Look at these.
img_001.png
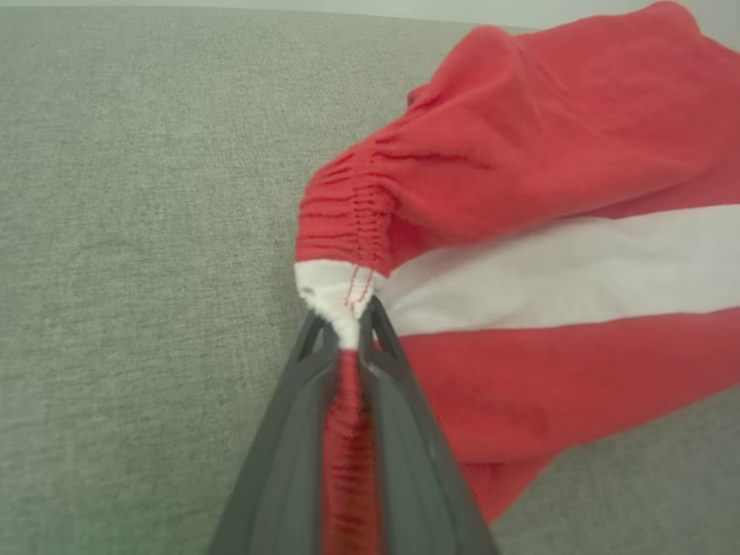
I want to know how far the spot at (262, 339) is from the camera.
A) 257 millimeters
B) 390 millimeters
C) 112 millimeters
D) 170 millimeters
C
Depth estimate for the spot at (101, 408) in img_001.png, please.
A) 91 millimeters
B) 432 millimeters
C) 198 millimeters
A
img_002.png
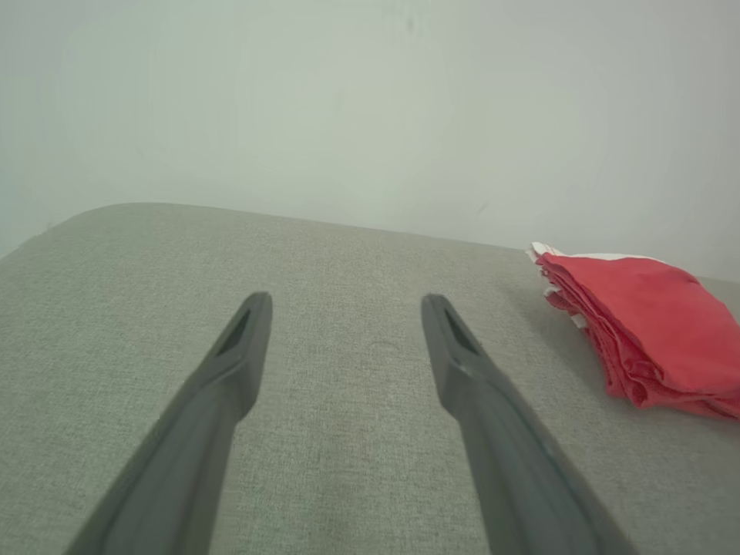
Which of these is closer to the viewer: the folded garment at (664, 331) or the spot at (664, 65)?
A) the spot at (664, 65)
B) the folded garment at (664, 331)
B
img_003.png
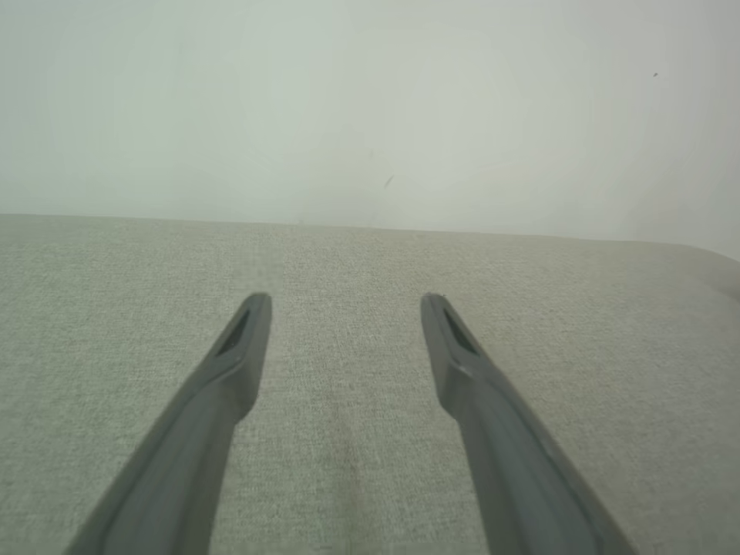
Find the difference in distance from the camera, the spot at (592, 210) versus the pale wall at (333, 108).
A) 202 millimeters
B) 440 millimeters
A
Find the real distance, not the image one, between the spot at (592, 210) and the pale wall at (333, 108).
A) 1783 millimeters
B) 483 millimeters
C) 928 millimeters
B
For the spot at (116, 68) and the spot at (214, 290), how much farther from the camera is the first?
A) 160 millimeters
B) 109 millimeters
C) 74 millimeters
A
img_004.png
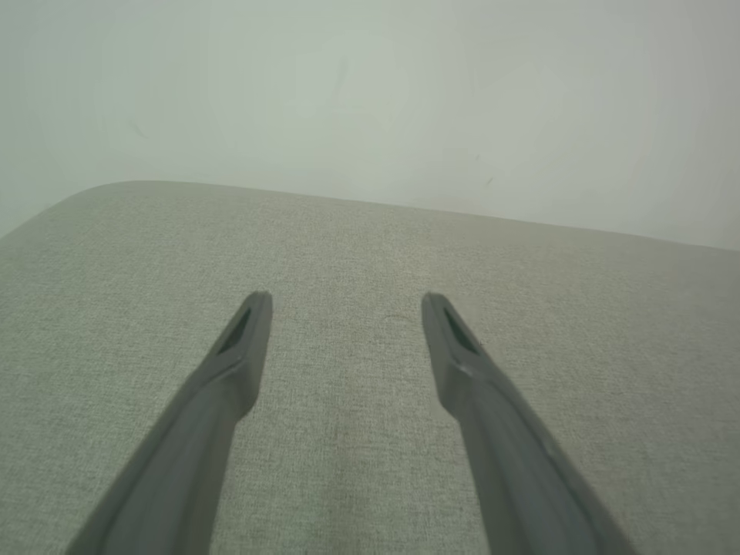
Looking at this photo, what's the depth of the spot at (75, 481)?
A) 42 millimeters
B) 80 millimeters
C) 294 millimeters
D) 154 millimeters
D
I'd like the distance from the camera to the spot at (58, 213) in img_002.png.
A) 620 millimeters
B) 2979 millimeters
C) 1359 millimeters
A
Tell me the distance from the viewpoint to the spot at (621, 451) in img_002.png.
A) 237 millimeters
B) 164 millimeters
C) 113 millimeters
A
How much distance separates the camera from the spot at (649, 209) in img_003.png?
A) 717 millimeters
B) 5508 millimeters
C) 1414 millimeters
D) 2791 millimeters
A
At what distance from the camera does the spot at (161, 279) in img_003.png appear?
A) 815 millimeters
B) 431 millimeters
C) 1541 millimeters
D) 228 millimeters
D
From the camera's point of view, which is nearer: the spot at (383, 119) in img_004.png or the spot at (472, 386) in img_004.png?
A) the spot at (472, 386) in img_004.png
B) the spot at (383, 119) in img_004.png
A
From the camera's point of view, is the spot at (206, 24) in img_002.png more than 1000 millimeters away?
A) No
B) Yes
A
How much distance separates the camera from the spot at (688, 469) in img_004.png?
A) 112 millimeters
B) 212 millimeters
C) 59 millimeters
B
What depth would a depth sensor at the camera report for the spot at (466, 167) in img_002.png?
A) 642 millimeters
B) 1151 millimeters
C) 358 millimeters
A
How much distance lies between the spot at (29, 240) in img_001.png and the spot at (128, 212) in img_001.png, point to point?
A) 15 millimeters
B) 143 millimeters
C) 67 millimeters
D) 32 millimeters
D
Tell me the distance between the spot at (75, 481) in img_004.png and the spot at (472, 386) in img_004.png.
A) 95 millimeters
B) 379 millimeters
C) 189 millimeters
C
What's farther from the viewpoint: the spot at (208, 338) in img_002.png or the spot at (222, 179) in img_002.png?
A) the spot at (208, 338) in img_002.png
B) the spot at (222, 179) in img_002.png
B
